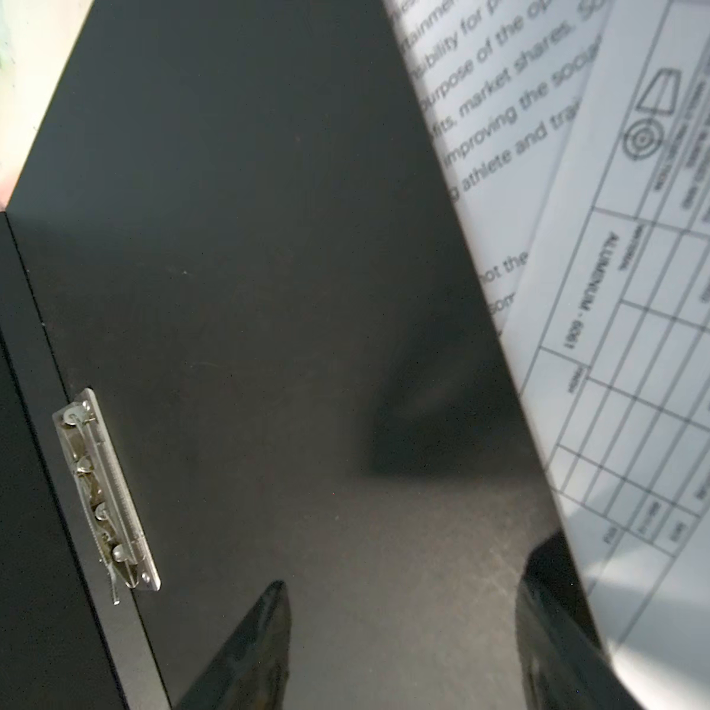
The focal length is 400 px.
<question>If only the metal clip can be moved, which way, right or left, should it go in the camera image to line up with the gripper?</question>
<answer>Right.</answer>
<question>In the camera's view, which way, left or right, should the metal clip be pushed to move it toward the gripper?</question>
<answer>Right.</answer>
